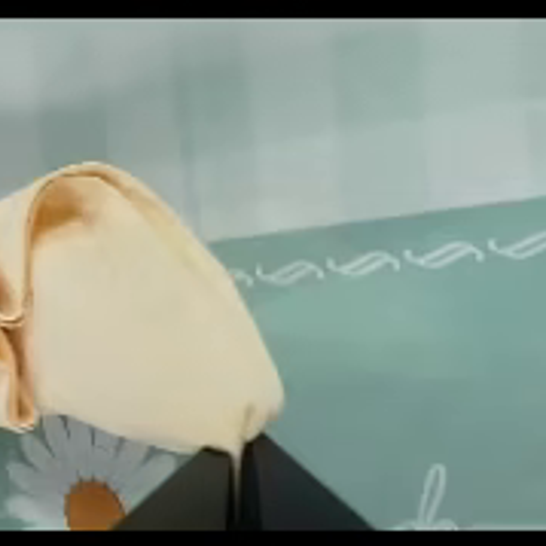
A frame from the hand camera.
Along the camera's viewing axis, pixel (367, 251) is 33.0 centimetres out.
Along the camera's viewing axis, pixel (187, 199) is 35.7 centimetres out.
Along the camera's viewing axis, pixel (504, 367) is 31.1 centimetres out.
